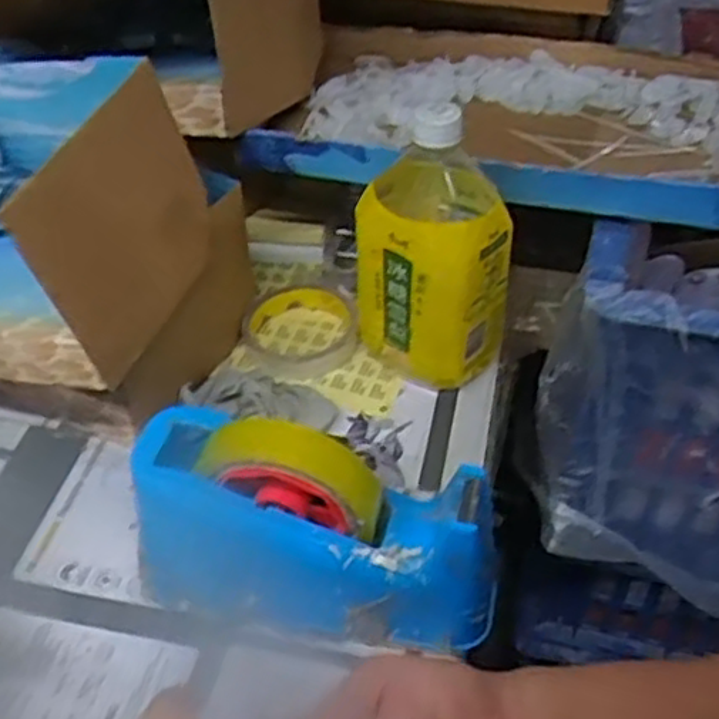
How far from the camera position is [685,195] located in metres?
0.584

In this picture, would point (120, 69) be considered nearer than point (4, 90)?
Yes

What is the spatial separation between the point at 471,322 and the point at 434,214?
8.6cm

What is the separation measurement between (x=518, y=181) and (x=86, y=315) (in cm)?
30.2

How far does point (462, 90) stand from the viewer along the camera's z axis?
0.722 meters

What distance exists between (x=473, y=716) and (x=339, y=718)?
5.6 cm

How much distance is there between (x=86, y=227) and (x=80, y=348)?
0.069 m

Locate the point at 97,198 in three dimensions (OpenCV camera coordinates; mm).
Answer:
(-151, -93, 501)

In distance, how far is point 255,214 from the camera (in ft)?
2.569

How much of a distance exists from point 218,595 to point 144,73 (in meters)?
0.310

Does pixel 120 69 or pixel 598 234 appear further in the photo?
pixel 598 234

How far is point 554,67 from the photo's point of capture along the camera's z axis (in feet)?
2.418

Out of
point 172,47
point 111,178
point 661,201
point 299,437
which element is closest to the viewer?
point 299,437

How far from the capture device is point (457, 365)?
62.3 cm

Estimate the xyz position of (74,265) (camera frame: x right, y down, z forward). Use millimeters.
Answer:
(-158, -52, 480)

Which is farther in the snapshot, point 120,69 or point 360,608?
point 120,69

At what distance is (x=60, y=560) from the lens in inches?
21.05

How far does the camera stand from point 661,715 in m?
0.389

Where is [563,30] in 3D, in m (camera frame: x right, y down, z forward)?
(0.171, -0.276, 0.737)

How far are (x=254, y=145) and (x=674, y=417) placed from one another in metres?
0.358

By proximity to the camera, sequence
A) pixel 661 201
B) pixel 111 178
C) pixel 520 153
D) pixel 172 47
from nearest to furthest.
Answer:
pixel 111 178 < pixel 661 201 < pixel 520 153 < pixel 172 47

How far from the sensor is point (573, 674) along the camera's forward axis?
40.2cm

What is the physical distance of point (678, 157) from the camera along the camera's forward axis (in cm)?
66.1
